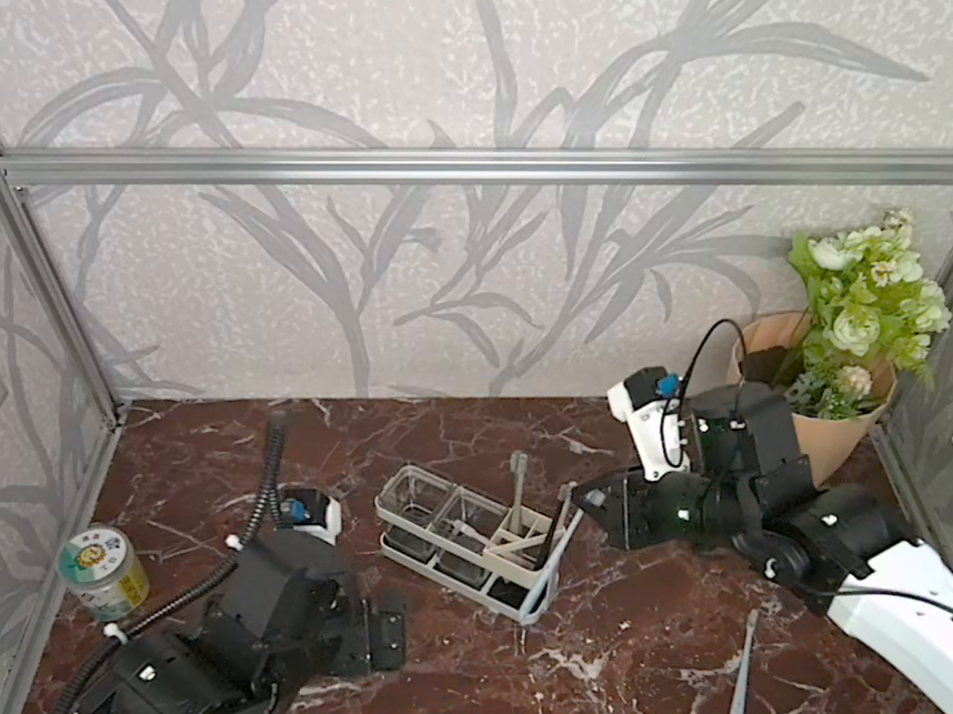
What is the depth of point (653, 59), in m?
0.896
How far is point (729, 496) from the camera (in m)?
0.619
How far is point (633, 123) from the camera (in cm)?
95.2
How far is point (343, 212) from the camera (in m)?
1.031
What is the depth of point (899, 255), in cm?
94.7
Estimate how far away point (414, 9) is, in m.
0.851
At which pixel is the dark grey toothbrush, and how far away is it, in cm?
(519, 459), 91.8 cm
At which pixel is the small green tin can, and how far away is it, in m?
(100, 567), 0.950 m
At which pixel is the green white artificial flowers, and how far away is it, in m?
(875, 319), 0.935 m
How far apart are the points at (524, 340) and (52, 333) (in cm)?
65.6
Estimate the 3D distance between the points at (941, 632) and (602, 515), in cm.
29.6
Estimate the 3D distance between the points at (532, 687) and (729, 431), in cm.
47.1
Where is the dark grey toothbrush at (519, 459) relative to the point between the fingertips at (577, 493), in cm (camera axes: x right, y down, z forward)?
-4.4, -3.5, 15.2
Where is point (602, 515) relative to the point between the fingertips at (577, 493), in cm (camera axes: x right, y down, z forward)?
1.7, 1.9, -3.9
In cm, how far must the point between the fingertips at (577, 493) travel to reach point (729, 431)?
21.1
